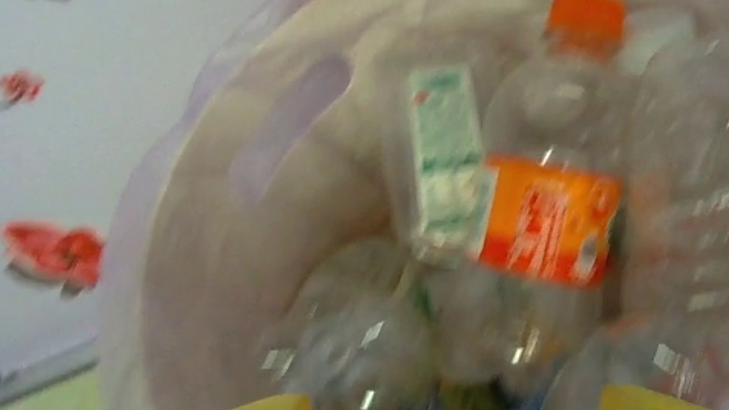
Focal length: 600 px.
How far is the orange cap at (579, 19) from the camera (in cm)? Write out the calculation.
True span: about 2.9 cm
Opposite edges: (549, 16), (624, 24)
Span in the image = sqrt((624 - 549)^2 + (24 - 16)^2) = 75 px
Distance from the camera = focal length * true span / span in the image = 600 * 2.9 / 75 = 23.2 cm
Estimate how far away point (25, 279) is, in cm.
49.6
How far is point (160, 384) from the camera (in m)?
0.20
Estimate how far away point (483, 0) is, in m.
0.30
